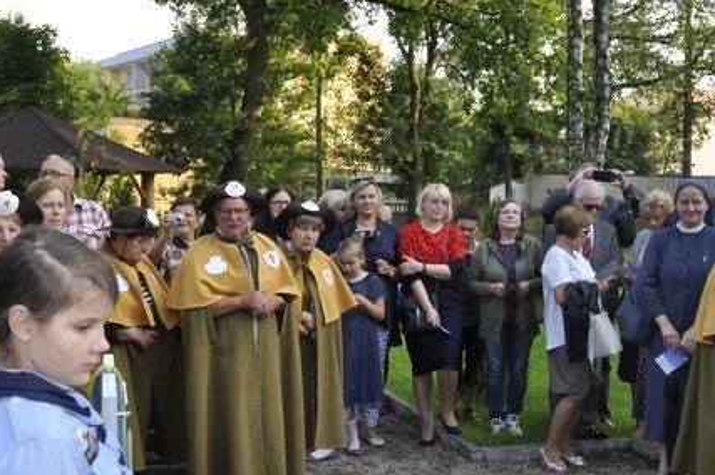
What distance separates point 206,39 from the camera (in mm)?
29050

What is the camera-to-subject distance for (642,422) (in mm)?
8484

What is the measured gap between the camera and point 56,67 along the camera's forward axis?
27.8 meters

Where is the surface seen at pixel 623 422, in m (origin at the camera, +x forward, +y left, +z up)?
(8.94, -2.59, -1.80)

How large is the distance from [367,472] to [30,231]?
19.4ft

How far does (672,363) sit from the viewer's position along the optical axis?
21.6 ft

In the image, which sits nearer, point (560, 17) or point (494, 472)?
point (494, 472)

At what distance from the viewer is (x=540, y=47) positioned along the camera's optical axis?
24.4 m

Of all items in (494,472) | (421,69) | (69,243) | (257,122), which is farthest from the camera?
(421,69)

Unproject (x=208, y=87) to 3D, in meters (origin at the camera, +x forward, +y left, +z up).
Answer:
(28.71, 4.46, 4.49)

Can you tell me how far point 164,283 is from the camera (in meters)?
7.12

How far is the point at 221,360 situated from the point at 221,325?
0.79 feet

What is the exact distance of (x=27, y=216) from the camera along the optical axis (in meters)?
5.09

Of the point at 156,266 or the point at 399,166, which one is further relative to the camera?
the point at 399,166

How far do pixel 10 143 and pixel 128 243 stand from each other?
54.8 ft

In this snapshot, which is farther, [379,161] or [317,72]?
[379,161]

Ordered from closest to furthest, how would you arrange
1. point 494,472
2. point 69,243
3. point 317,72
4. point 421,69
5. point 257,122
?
1. point 69,243
2. point 494,472
3. point 257,122
4. point 317,72
5. point 421,69

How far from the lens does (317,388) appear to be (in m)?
7.35

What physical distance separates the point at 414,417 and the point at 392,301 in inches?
58.0

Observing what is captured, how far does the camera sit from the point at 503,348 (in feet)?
27.0

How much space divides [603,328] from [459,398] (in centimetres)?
277

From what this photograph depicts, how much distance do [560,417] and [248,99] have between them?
1865 cm

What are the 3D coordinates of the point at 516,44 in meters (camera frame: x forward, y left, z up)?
(24.25, -4.12, 4.98)
